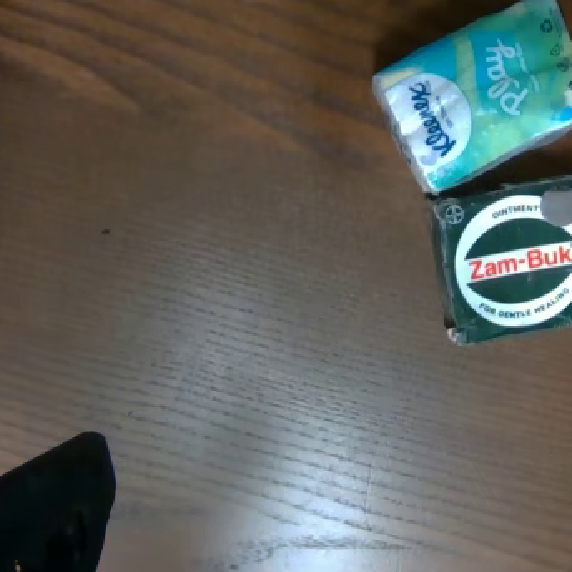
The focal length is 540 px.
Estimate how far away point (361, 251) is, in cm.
24.6
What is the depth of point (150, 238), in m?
0.242
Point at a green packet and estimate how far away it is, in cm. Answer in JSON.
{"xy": [484, 93], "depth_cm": 20.3}
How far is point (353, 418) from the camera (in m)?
0.262
